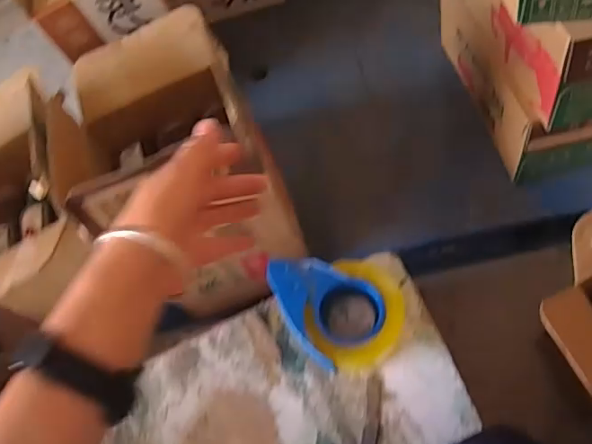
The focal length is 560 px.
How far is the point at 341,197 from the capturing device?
86.9cm

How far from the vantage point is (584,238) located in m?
0.54

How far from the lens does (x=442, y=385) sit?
623 millimetres

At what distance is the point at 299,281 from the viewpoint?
0.66 metres

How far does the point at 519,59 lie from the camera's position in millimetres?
636

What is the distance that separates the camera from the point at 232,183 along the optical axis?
0.41 m

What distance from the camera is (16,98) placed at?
2.076ft

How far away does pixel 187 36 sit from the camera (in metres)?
0.59

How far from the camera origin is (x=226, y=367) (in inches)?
26.97
